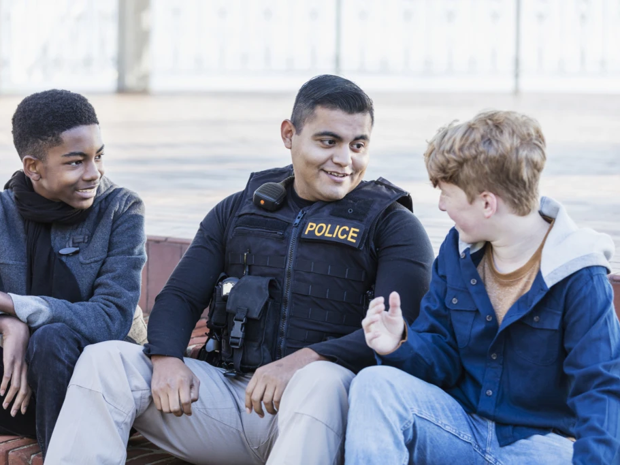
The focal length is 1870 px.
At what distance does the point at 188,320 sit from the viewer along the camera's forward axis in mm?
6167

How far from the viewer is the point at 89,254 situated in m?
6.47

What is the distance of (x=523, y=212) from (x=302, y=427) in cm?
81

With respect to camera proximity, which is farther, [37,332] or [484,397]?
[37,332]

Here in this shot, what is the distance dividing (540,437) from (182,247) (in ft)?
12.2

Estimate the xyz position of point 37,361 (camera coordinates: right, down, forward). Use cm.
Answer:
(-85, 40, 582)

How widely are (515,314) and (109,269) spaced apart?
2058 millimetres

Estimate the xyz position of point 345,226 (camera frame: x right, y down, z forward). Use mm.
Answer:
(112, -19, 5885)

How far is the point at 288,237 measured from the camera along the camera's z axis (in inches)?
239

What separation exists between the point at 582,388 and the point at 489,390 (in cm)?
42

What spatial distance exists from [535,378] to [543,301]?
209 millimetres

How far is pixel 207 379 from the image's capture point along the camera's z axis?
591 cm

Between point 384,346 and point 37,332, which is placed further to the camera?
point 37,332

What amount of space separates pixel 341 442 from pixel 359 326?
38.3 inches

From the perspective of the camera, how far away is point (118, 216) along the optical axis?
6617mm

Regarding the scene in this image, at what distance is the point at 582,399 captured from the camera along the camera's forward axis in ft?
14.7

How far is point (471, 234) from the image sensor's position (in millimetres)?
4940

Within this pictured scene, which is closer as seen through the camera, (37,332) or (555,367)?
(555,367)

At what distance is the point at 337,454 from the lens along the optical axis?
197 inches

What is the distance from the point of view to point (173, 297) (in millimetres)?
6159

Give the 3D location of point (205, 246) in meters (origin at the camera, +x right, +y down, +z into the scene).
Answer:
(-0.36, 0.05, 6.34)
